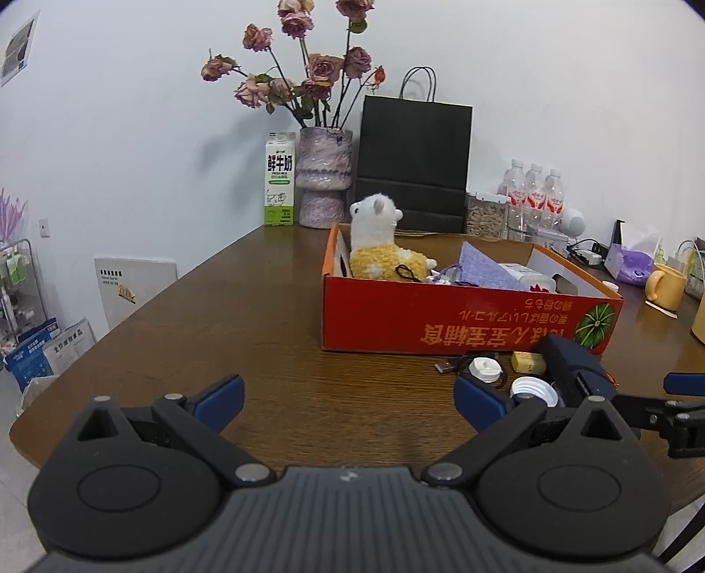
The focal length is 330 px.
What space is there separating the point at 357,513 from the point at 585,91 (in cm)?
109.5

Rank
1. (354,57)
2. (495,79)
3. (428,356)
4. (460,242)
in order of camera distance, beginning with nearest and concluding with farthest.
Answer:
(428,356), (460,242), (354,57), (495,79)

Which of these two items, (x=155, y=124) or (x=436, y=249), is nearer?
(x=436, y=249)

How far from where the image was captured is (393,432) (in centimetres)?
20.9

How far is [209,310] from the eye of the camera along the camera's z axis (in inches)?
13.90

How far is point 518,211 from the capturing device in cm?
71.7

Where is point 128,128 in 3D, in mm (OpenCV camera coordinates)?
(-733, -549, 805)

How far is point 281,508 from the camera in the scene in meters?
0.048

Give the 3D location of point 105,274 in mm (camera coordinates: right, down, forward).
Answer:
(-940, -79, 1009)

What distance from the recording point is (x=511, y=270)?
42.0 centimetres

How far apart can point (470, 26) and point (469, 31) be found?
20 mm

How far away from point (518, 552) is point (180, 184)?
106.3 cm

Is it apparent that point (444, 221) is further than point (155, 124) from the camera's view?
No

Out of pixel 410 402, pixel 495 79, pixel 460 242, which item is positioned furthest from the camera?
pixel 495 79

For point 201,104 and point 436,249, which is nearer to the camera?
point 436,249

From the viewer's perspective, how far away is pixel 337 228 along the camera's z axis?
46.4 cm

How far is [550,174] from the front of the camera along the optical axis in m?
0.739

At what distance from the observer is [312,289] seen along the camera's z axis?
0.432 meters

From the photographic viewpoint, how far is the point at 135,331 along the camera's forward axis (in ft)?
0.977

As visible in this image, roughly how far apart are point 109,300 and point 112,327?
12.5 cm

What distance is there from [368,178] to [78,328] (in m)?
1.335

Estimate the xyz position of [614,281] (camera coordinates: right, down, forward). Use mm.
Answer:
(617, -31, 587)

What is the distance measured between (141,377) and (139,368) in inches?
0.59
